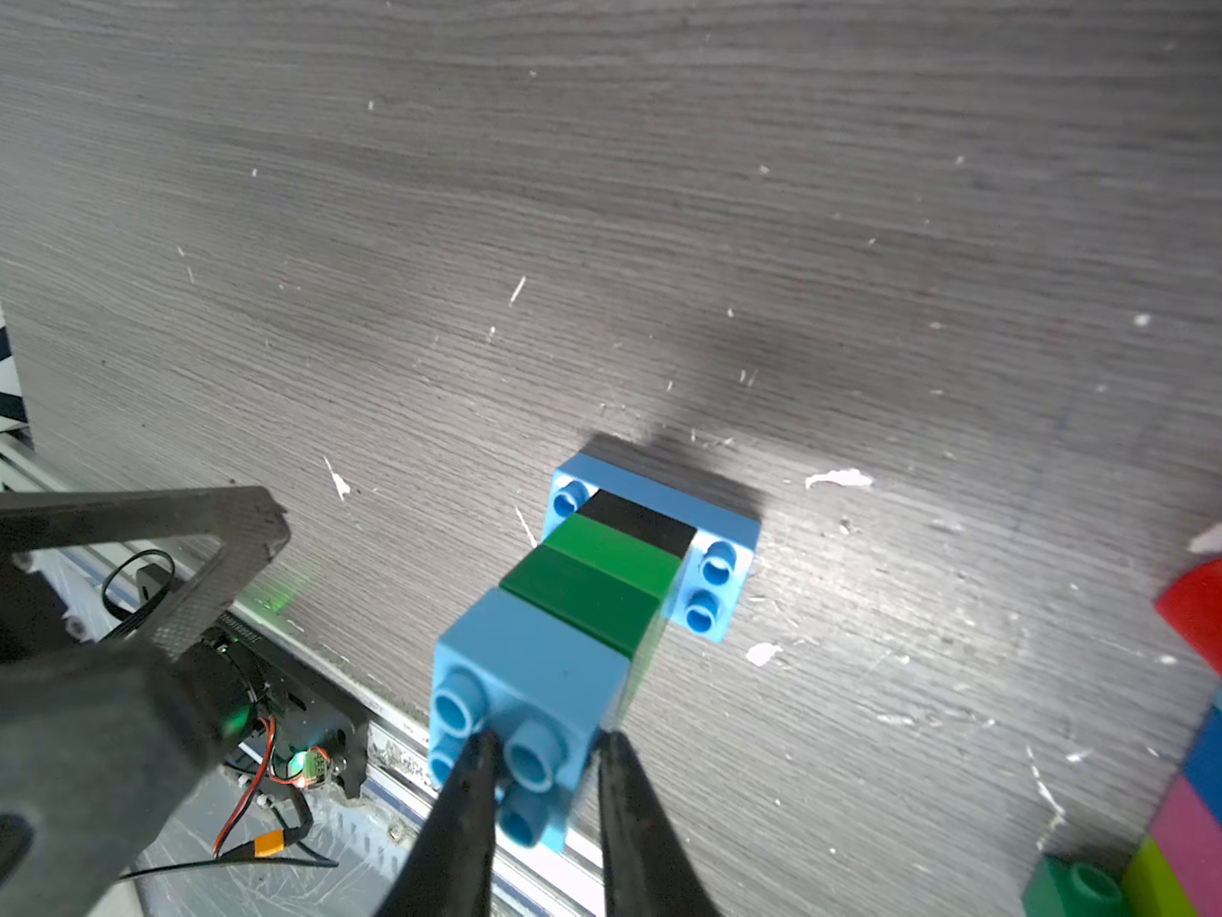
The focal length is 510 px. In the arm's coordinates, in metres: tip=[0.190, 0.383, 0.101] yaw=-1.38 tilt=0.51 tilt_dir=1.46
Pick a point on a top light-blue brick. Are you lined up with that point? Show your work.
Top light-blue brick: pixel (525, 683)
Going straight down, the gripper lands at: (561, 755)
Gap right in the picture ≈ -0.006 m
Gap up in the picture ≈ 0.015 m
Picture right, in the arm's axes = (cos(yaw), sin(yaw)) = (cos(-1.38), sin(-1.38)) = (0.190, -0.982)
Picture up, in the arm's axes = (-sin(yaw), cos(yaw)) = (0.982, 0.190)
Move = gap right × picture right + gap up × picture up = -0.006 × (0.190, -0.982) + 0.015 × (0.982, 0.190) = (0.014, 0.009) m
Target = tip + move = (0.190, 0.383) + (0.014, 0.009) = (0.204, 0.392) m
Distance to move = √(0.014² + 0.009²) = 0.017 m
Lined up (within 0.02 m)? 0.017 < 0.02, so yes
